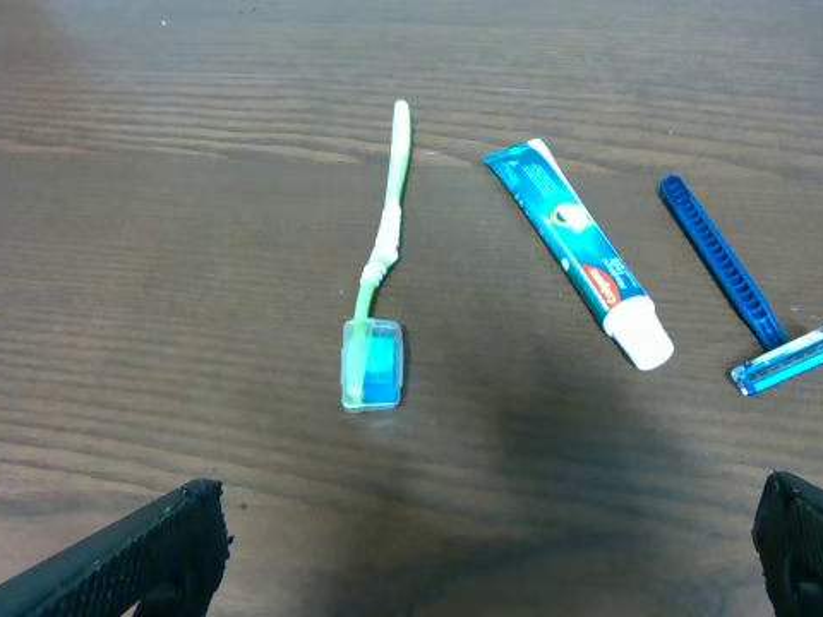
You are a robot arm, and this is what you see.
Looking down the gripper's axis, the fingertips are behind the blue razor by 11.4 centimeters.
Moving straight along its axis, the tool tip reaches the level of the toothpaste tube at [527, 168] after 20.1 centimeters.
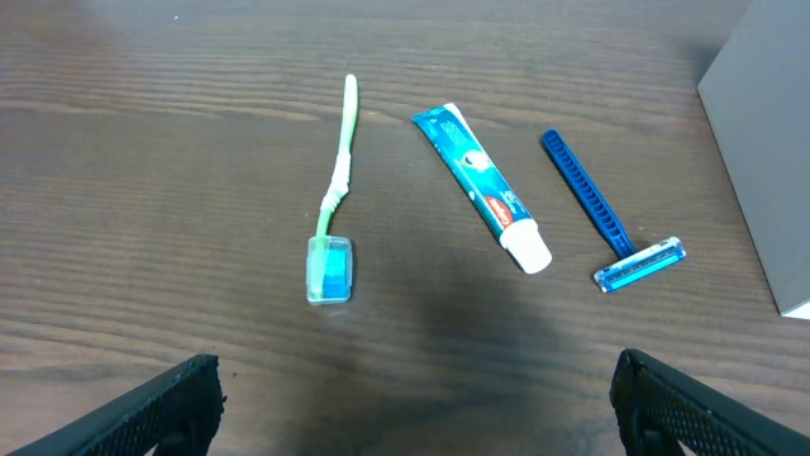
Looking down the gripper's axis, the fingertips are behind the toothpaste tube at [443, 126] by 20.1 centimeters.
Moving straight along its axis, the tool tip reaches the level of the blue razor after 11.4 centimeters.
